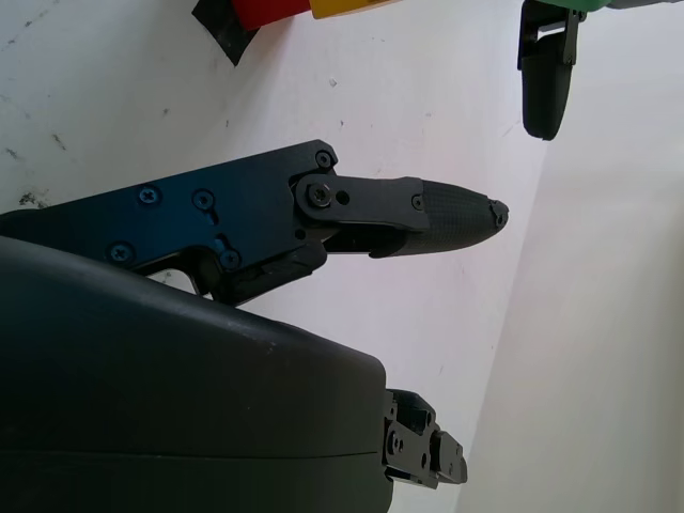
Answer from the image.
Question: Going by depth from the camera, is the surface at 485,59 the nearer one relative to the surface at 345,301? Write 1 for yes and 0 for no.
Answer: 0

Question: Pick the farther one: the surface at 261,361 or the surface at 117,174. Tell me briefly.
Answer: Farther: the surface at 117,174

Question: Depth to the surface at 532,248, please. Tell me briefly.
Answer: Roughly 763 millimeters.

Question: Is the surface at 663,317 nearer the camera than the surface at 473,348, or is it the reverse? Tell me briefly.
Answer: Should be the surface at 473,348.

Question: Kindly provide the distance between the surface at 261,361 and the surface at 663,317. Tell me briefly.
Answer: Close to 723 millimeters.

